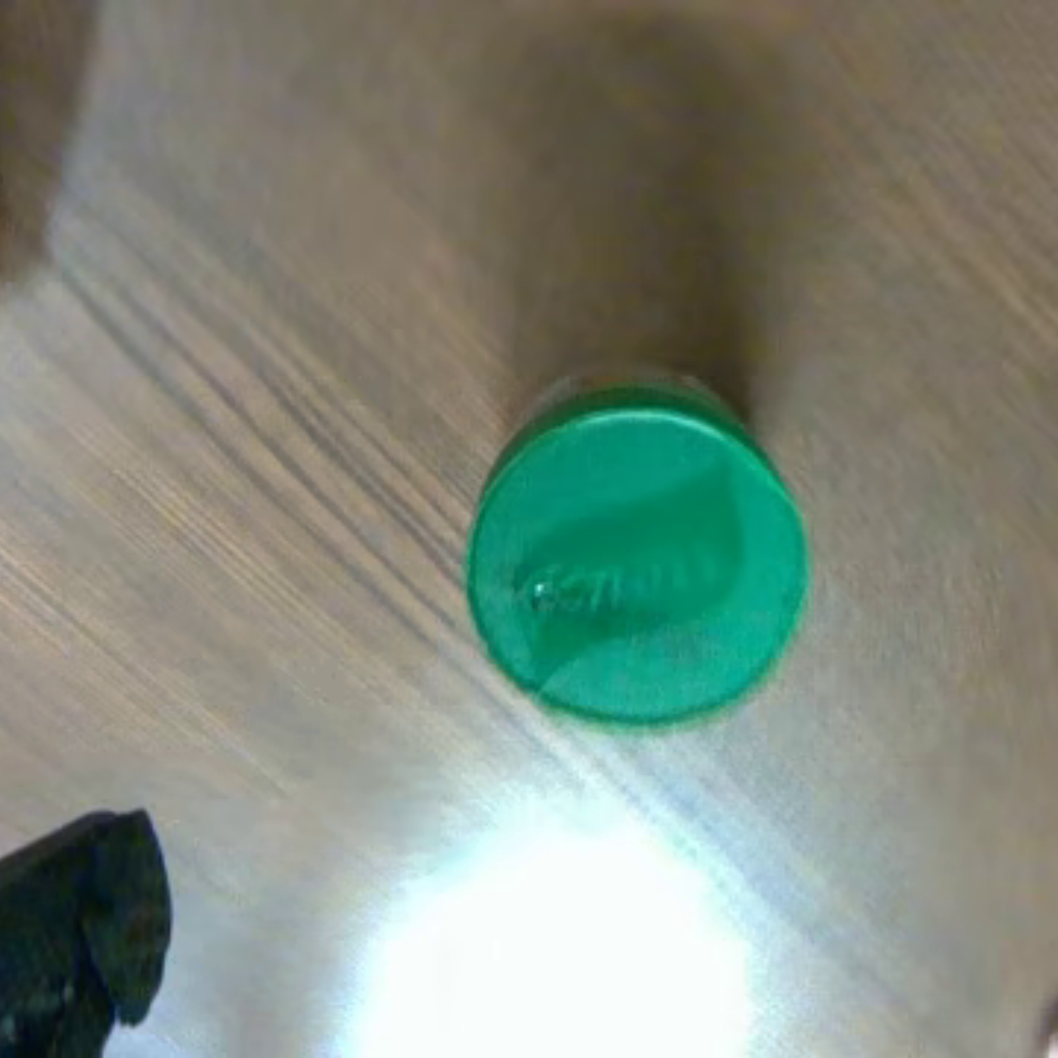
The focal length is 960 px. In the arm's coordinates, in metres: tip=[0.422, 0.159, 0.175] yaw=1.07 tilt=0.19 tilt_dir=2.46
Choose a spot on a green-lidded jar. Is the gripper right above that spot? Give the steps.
Green-lidded jar: pixel (636, 539)
Spot straight below the gripper: (603, 594)
Offset right in the picture ≈ 0.006 m
Offset up in the picture ≈ 0.011 m
Picture right, in the arm's axes = (cos(yaw), sin(yaw)) = (cos(1.07), sin(1.07)) = (0.480, 0.877)
Picture up, in the arm's axes = (-sin(yaw), cos(yaw)) = (-0.877, 0.480)
Move = offset right × picture right + offset up × picture up = 0.006 × (0.480, 0.877) + 0.011 × (-0.877, 0.480) = (-0.007, 0.011) m
Target = tip + move = (0.422, 0.159) + (-0.007, 0.011) = (0.415, 0.170) m
Length of the move = √((-0.007)² + 0.011²) = 0.013 m
Lined up (within 0.02 m)? 0.013 < 0.02, so yes
